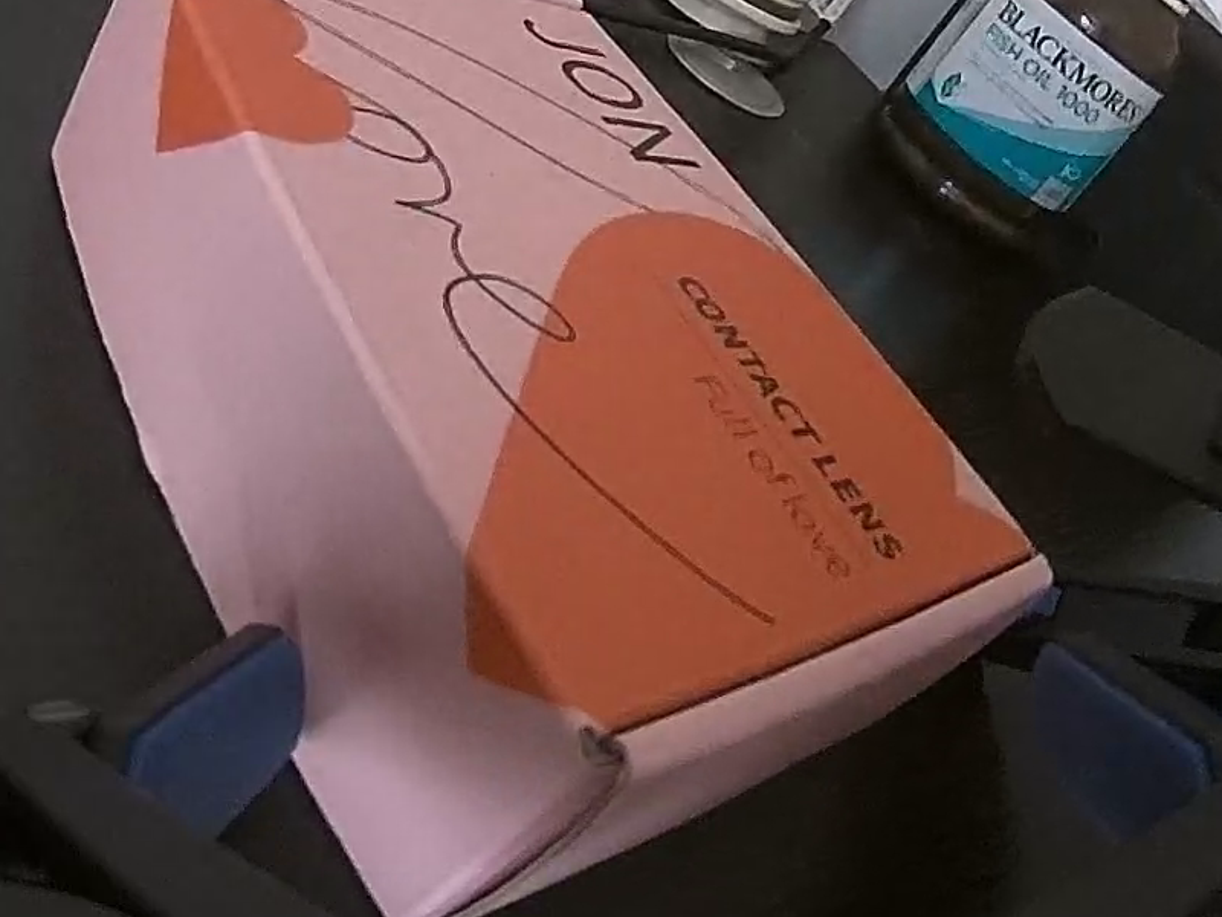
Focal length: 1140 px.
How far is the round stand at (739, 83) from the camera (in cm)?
49.3
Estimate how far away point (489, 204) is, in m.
0.180
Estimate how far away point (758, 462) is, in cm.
16.9
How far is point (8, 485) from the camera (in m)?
0.160
